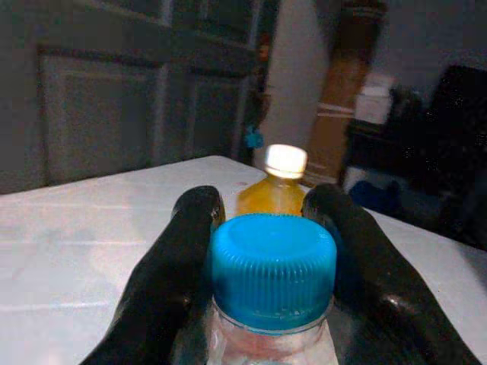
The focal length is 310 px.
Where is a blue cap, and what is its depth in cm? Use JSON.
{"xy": [275, 261], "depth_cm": 6.4}
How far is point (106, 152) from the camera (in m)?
0.626
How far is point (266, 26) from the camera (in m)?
1.001
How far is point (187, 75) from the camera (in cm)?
76.4
